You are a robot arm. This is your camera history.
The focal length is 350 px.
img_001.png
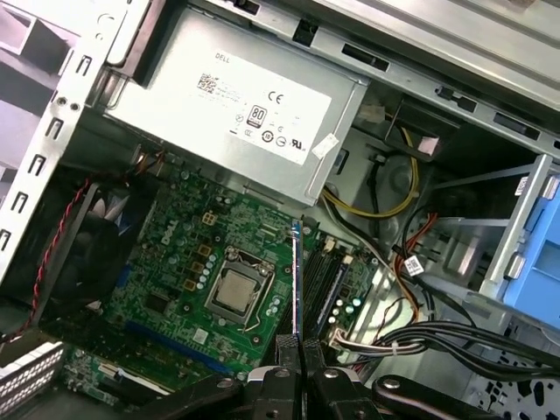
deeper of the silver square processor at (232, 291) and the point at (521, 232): The silver square processor at (232, 291).
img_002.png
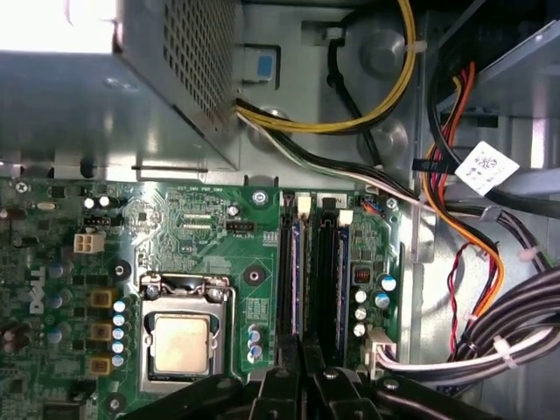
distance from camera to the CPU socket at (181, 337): 18.6 centimeters.
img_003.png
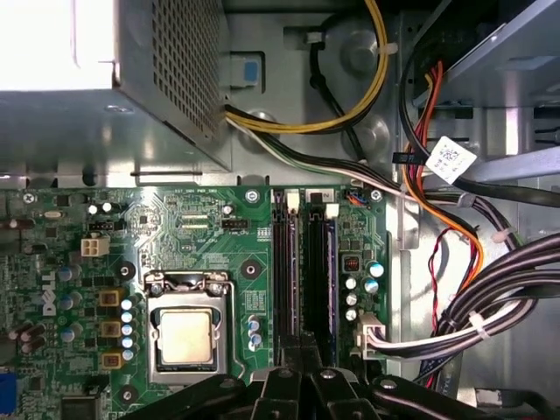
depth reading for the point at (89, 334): 20.5 centimeters.
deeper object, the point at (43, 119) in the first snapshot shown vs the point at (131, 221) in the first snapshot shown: The point at (131, 221) in the first snapshot shown.
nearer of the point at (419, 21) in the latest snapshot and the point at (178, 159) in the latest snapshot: The point at (178, 159) in the latest snapshot.
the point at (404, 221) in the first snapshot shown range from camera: 34.8 centimeters.
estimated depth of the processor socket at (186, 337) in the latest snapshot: 19.9 centimeters.
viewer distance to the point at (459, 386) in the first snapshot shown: 35.3 centimeters.
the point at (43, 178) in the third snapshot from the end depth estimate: 18.5 centimeters.
